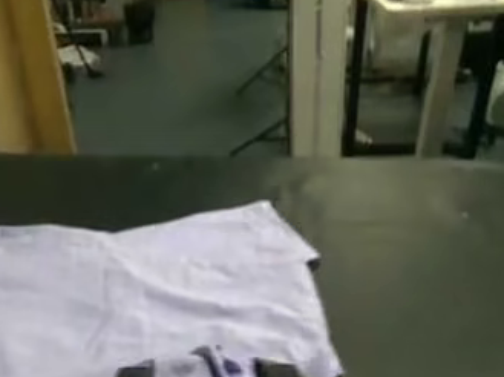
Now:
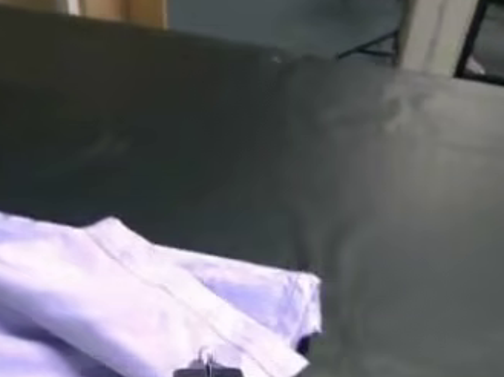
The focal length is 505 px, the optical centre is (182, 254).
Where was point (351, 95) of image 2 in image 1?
[236, 189]
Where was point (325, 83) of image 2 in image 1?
[210, 181]
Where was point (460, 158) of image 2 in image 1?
[346, 234]
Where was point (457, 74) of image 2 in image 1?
[343, 151]
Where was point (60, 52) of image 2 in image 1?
out of view
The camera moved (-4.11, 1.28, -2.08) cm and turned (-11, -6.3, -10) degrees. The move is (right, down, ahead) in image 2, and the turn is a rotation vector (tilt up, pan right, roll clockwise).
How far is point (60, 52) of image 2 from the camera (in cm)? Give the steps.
Match in image 1: out of view, so can't triangulate
Depth: about 61.3 cm
